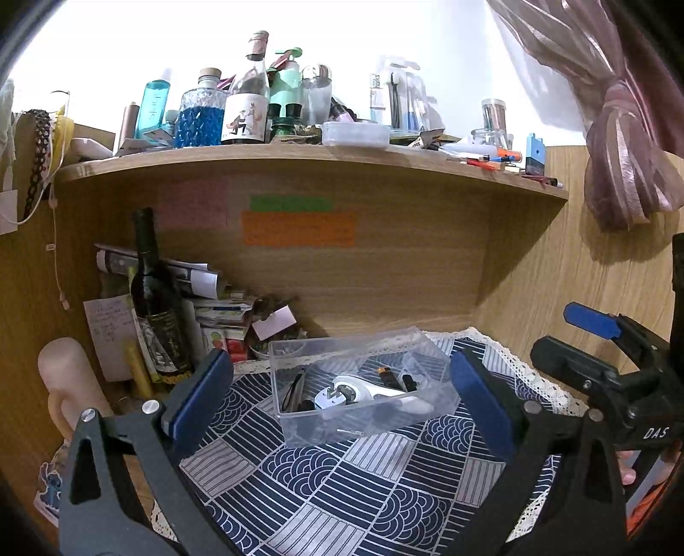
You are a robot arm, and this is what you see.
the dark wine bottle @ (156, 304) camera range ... 26.4 cm
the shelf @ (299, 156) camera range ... 22.5 cm
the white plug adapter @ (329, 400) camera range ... 32.4 cm
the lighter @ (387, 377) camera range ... 40.7 cm
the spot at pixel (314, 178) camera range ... 42.9 cm
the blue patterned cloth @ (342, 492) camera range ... 21.3 cm
